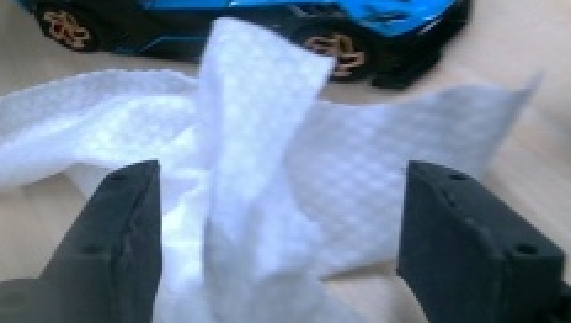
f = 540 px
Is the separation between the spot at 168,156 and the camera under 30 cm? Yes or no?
yes
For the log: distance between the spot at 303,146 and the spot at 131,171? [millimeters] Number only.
34
